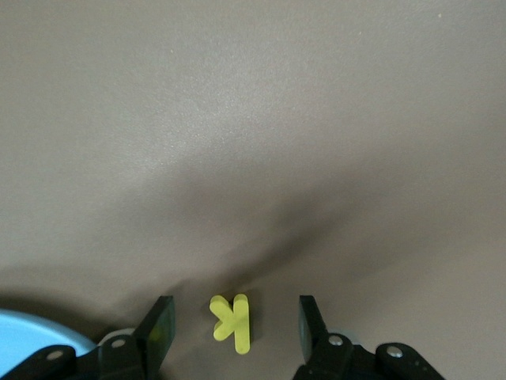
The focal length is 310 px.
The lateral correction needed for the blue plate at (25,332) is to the left.
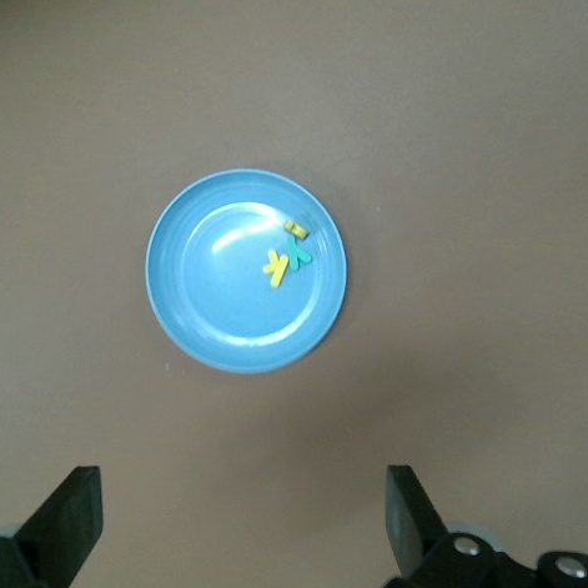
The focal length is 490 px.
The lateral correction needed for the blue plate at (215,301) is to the left.
